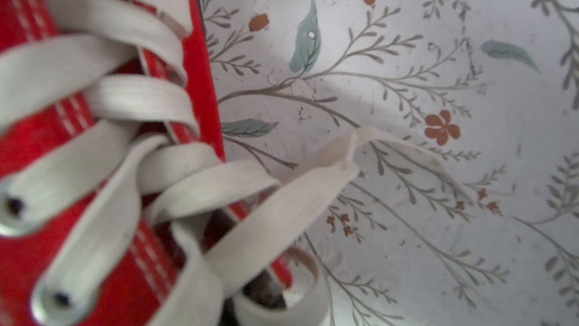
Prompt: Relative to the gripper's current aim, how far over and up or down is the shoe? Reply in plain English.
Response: The lateral and vertical move bringing the gripper in line with the shoe is 1.6 in left and 2.4 in up.

